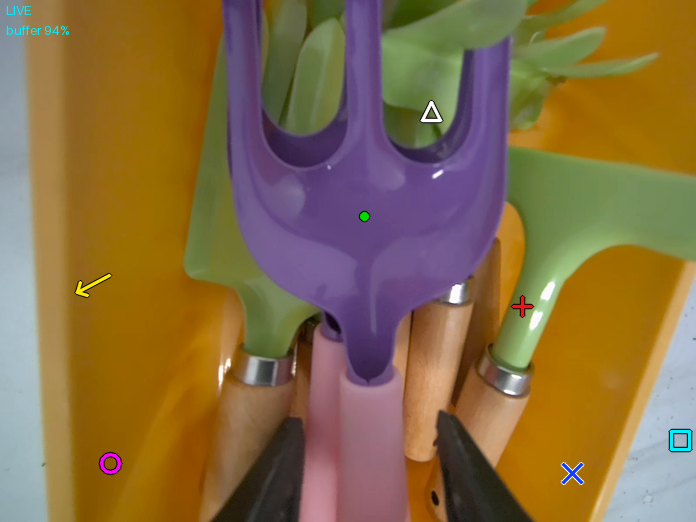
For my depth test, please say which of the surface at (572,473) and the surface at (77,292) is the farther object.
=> the surface at (572,473)
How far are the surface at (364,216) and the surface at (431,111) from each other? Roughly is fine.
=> 0.04 metres
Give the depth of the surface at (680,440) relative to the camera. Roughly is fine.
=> 0.20 metres
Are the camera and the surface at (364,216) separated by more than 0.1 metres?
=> nope
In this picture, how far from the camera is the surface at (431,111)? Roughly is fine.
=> 0.08 metres
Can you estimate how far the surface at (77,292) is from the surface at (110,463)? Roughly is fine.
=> 0.05 metres
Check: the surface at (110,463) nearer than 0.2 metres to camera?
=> yep
